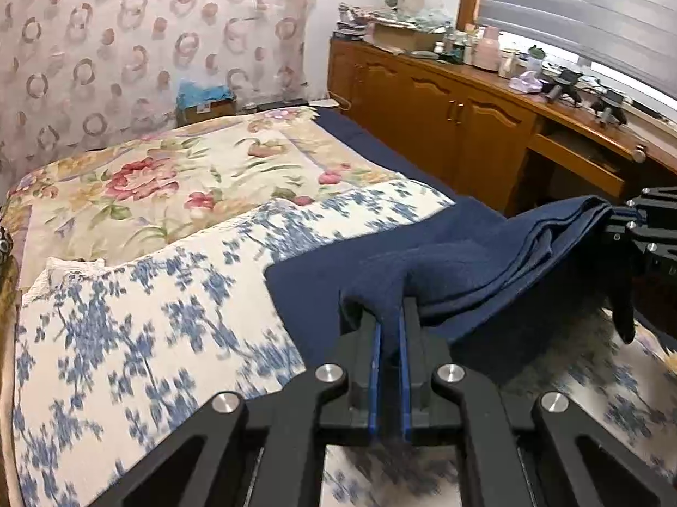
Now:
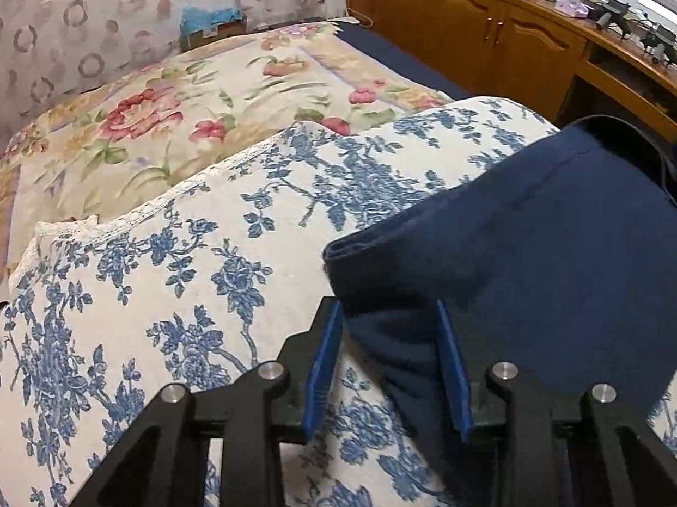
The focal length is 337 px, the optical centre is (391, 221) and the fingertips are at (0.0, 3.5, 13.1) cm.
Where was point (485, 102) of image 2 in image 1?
[393, 184]
